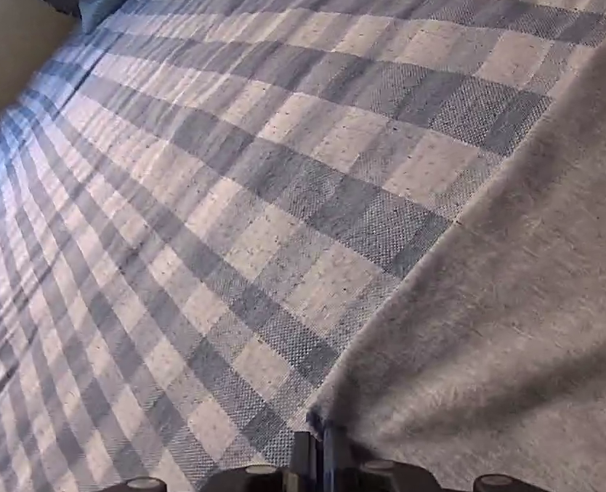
what is distance of the spot at 450,113 to the camera
19.2 cm.

what is distance of the spot at 170,365 to the camera
21.6 cm.

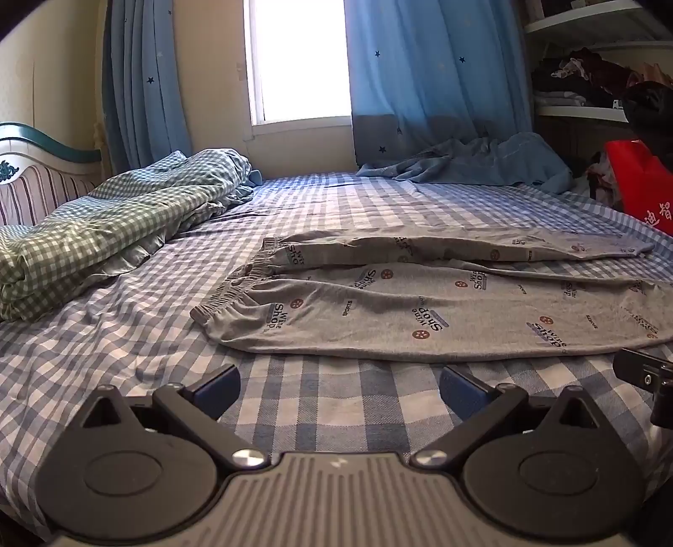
what is distance of the spot at 250,359 to the camera
27.3 cm.

what is distance of the spot at 306,102 to the camera
134.9 cm.

